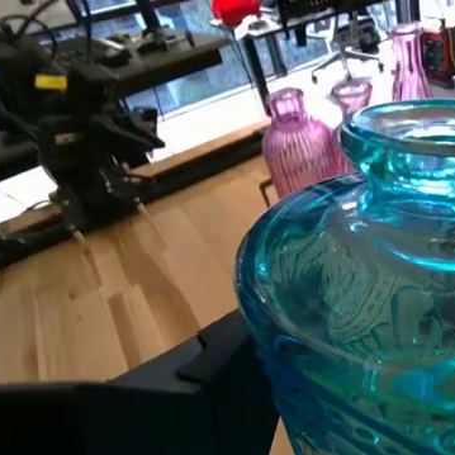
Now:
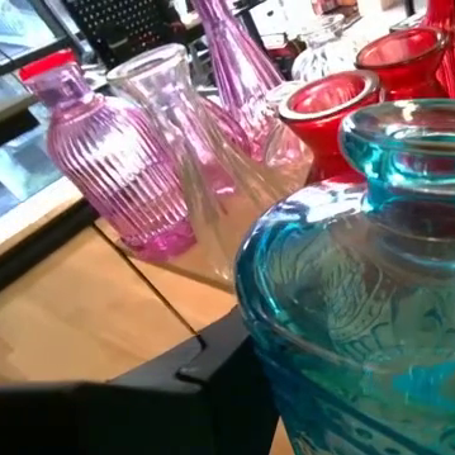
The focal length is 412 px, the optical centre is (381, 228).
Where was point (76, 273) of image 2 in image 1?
[221, 203]
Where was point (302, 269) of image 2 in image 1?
moved
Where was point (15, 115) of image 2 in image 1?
[208, 52]
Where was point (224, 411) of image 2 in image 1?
on the gripper
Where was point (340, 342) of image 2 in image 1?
moved
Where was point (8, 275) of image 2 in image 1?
[173, 186]
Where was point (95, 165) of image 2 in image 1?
[293, 168]
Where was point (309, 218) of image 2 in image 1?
moved
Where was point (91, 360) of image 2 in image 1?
[219, 281]
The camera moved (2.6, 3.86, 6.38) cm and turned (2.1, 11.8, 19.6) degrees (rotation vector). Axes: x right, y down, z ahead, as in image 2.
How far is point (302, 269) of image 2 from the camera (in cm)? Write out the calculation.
Same point in image 1: it moved, so can't triangulate
Depth by eye ≈ 7.2 cm
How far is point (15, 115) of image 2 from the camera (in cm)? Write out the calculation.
Same point in image 1: (208, 52)
Lens distortion: too large to triangulate
Depth by eye ≈ 94.8 cm
